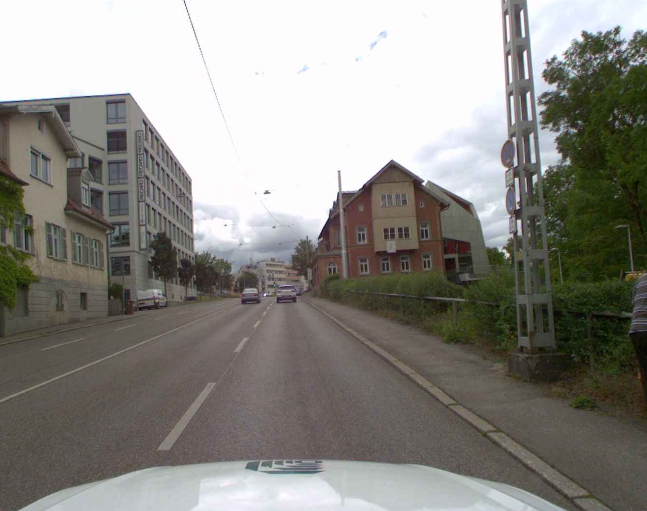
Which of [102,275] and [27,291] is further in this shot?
[102,275]

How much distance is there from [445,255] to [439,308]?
164 ft

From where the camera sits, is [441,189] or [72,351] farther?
[441,189]

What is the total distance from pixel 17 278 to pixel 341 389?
18.6 metres

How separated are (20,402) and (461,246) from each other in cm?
5927

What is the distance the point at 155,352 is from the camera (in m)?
10.8

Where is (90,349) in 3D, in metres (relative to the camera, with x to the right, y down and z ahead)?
(-6.32, 2.52, 12.07)

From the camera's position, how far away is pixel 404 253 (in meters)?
51.7

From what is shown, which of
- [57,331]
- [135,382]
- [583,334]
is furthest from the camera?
[57,331]

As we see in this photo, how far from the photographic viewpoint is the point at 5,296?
18320mm

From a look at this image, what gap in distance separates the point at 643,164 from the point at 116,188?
149 feet

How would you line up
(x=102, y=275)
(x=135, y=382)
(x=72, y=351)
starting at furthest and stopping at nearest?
(x=102, y=275) → (x=72, y=351) → (x=135, y=382)

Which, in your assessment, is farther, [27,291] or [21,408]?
[27,291]

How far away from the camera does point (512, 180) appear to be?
23.1ft

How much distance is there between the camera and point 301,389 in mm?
6708

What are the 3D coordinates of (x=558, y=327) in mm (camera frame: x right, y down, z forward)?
(3163, 990, 6730)

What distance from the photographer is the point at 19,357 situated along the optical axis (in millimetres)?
11331

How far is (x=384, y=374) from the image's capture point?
25.6ft

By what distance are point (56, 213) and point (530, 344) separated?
24325 millimetres

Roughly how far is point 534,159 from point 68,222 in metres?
24.9

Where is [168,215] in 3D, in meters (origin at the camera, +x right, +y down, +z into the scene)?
(-22.30, -5.51, 65.64)

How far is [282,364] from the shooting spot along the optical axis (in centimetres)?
881

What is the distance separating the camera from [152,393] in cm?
651
